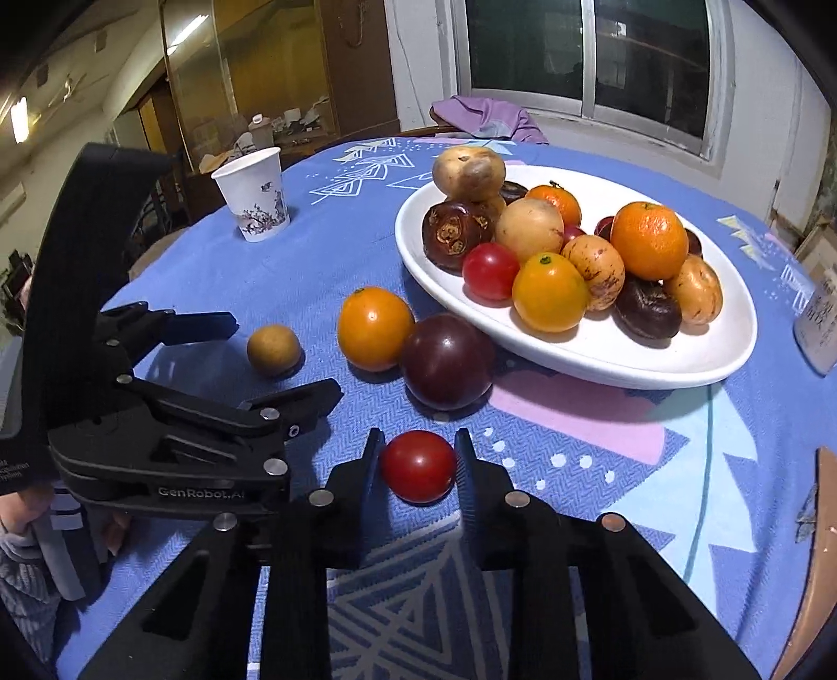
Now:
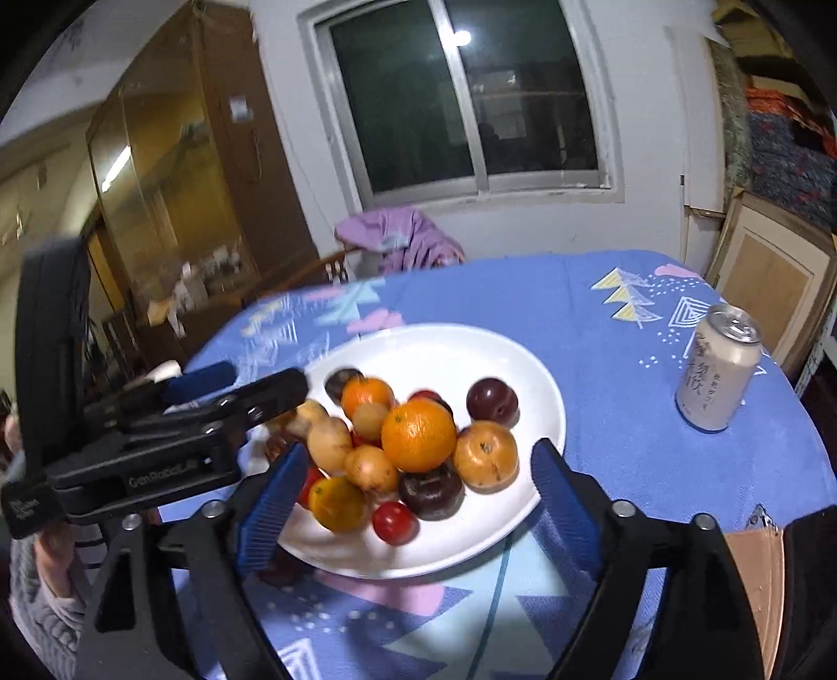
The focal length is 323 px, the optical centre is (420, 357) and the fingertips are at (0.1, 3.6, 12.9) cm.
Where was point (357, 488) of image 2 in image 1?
[583, 279]
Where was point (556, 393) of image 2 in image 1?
[735, 272]
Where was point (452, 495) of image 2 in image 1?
[676, 316]
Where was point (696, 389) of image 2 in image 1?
[818, 324]
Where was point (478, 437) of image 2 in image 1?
[697, 266]
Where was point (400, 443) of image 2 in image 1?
[645, 236]
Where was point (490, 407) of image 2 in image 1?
[696, 250]
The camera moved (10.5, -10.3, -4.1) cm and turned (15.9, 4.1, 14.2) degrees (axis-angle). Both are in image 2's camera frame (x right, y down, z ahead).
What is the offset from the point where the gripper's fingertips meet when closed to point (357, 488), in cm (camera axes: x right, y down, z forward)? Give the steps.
Match in image 1: (583, 279)
Lens distortion: too large to triangulate
Depth: about 19.7 cm
Right of the camera: about -4.2 cm
Down from the camera: about 8.7 cm
From the fingertips = (right, down, depth) - fingertips = (-4.2, 8.7, 19.7) - (0.1, 3.6, 12.9) = (-4.3, 5.1, 6.8) cm
Between the fingers? no
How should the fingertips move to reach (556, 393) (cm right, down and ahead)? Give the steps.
Match in image 1: (735, 272)
Lens distortion: too large to triangulate
Depth: about 22.5 cm
Right of the camera: about 10.2 cm
Down from the camera: about 2.7 cm
From the fingertips = (right, down, depth) - fingertips = (10.2, 2.7, 22.5) - (0.1, 3.6, 12.9) = (10.1, -0.9, 9.6) cm
Between the fingers? no
